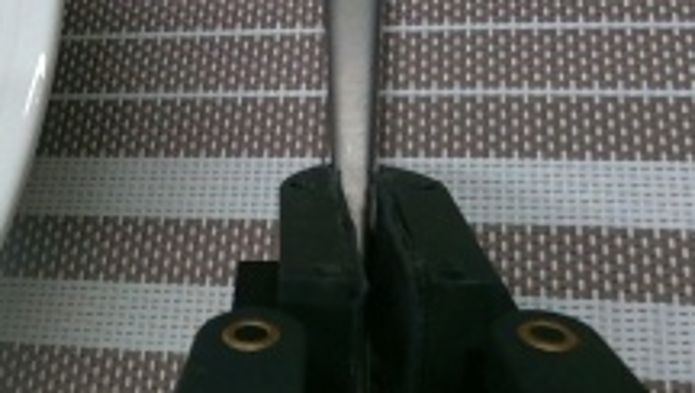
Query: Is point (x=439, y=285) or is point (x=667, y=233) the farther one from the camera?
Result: Point (x=667, y=233) is deeper.
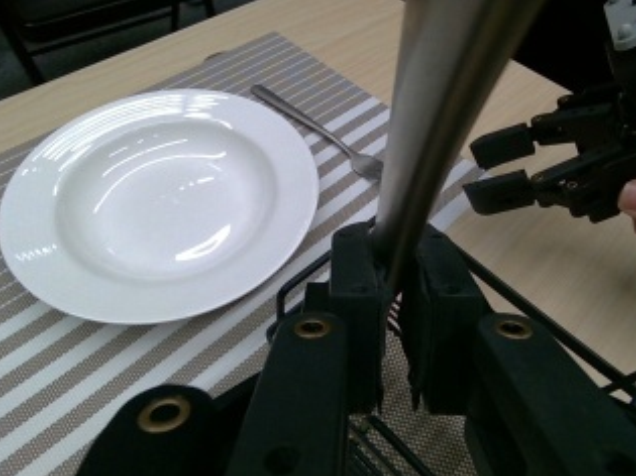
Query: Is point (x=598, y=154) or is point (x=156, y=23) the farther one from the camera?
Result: Point (x=156, y=23) is deeper.
